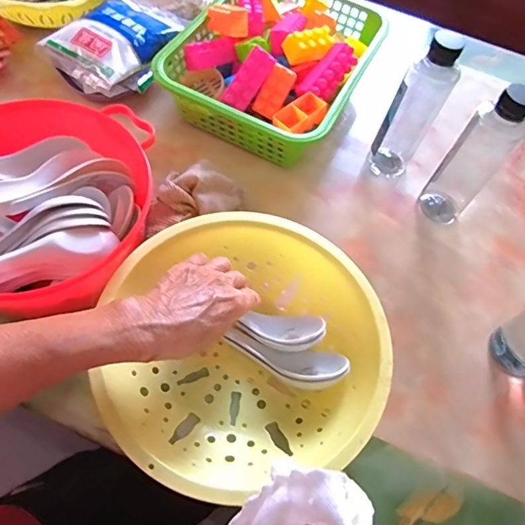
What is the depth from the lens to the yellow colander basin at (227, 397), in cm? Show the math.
Edges: (88, 373), (392, 373)
True size parallel to the image plane: about 28.2 cm
Apparent size = 392 - 88 = 304 px
Focal length: about 460 px
Depth = focal length * true size / apparent size = 460 * 28.2 / 304 = 42.7 cm
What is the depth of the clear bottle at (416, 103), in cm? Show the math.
Edges: (457, 34), (374, 174)
True size parallel to the image plane: about 18.8 cm
Apparent size = sqrt((457 - 374)^2 + (174 - 34)^2) = 163 px
Depth = focal length * true size / apparent size = 460 * 18.8 / 163 = 53.1 cm
